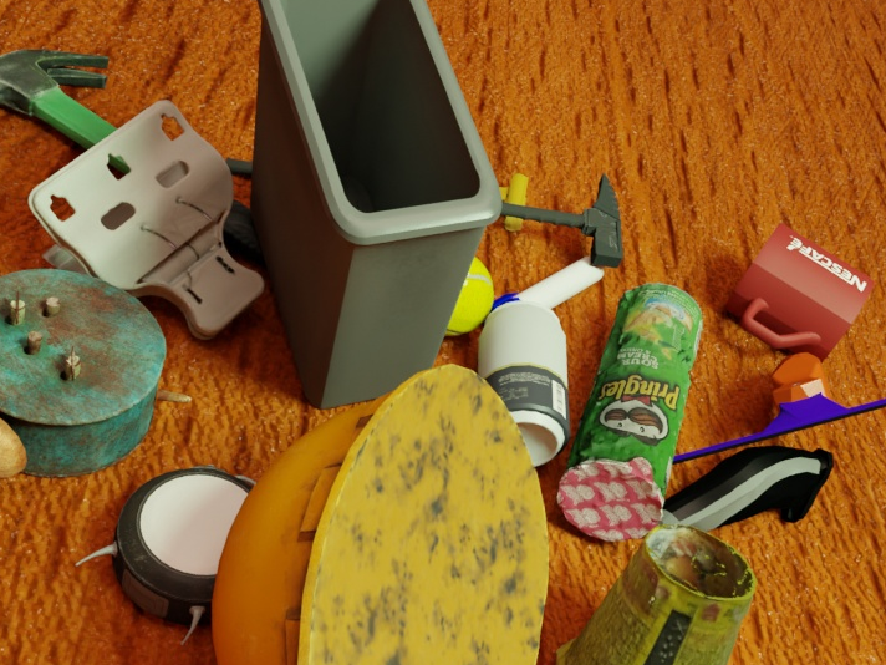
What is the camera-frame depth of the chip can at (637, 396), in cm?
82.8
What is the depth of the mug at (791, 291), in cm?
98.0
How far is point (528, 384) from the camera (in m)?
0.783
